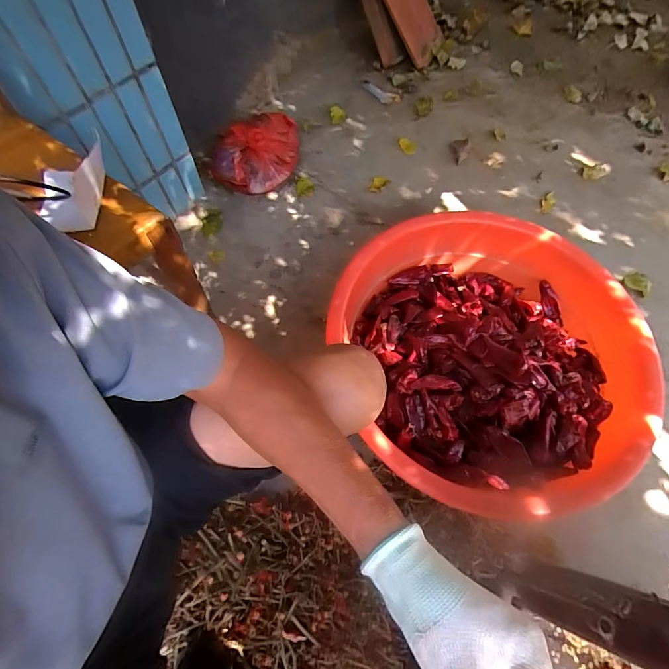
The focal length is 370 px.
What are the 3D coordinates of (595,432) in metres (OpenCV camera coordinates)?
(0.469, 0.177, 0.671)

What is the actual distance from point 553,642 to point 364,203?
38.41 inches

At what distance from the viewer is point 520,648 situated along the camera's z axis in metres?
0.21

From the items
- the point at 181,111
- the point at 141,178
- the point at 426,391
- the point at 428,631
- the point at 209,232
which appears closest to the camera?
the point at 428,631

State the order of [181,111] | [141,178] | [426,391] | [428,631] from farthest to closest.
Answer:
[181,111] → [141,178] → [426,391] → [428,631]

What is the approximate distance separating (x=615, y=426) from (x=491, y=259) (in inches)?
15.92

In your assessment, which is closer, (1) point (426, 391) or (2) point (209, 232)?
(1) point (426, 391)

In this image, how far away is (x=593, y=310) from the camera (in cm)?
74.6

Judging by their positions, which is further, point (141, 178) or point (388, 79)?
point (388, 79)

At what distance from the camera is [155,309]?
272mm

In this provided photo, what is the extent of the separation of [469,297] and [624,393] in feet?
1.08

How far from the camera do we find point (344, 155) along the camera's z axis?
1.11m

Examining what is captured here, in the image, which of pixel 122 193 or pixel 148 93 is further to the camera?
pixel 148 93

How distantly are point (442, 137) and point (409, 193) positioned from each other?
23.0cm

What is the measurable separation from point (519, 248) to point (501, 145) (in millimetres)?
504

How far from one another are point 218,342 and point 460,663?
10.70 inches

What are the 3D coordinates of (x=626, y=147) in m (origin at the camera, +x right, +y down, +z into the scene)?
(0.863, -0.553, 1.106)

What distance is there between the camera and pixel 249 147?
3.356ft

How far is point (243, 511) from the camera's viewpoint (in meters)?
0.72

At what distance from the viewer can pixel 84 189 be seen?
49.3 centimetres

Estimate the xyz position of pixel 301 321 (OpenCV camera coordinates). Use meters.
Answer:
(-0.081, -0.032, 0.928)

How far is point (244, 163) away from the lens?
3.357 feet

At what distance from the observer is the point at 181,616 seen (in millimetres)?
630
